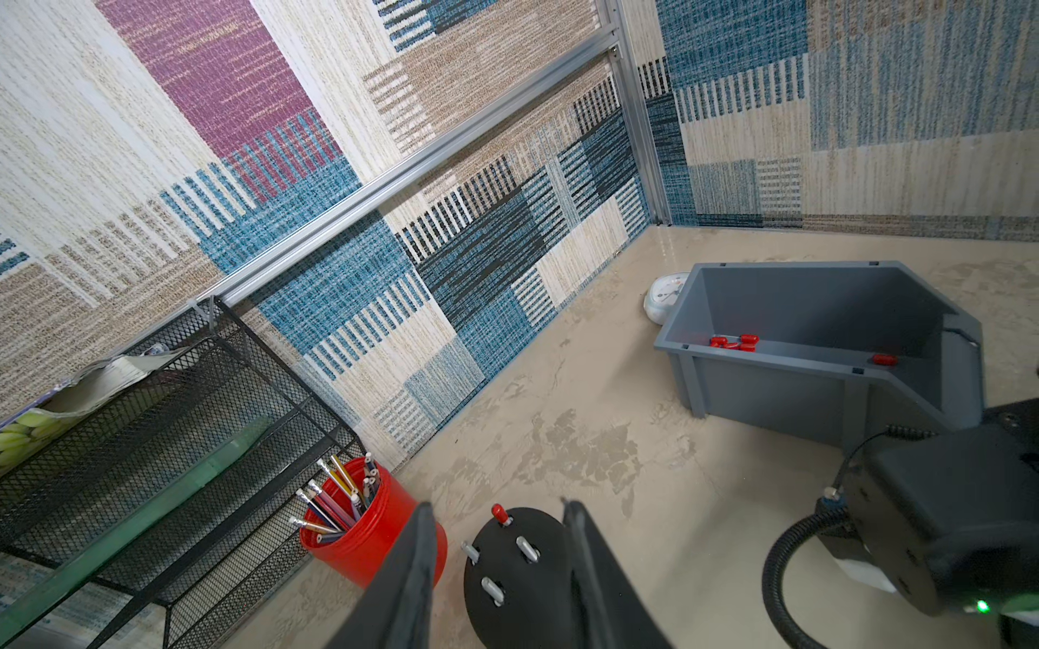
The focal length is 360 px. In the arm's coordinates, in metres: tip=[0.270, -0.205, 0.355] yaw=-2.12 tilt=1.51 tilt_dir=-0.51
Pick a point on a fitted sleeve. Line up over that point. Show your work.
Fitted sleeve: at (498, 512)
Spot straight below the gripper: below the image
Error right in the image: about -0.105 m
Error up in the image: about 0.143 m
Image right, in the arm's axes = (cos(yaw), sin(yaw)) = (cos(-2.12), sin(-2.12)) = (-0.522, -0.853)
Image up, in the arm's axes = (-sin(yaw), cos(yaw)) = (0.853, -0.522)
Move = error right * image right + error up * image up = -0.105 * (-0.522, -0.853) + 0.143 * (0.853, -0.522) = (0.177, 0.015) m
New position = tip + move = (0.270, -0.205) + (0.177, 0.015) = (0.447, -0.190) m
Length of the move = sqrt(0.177^2 + 0.015^2) = 0.178 m
Lined up before moving (within 0.02 m)? 0.178 >= 0.02, so no
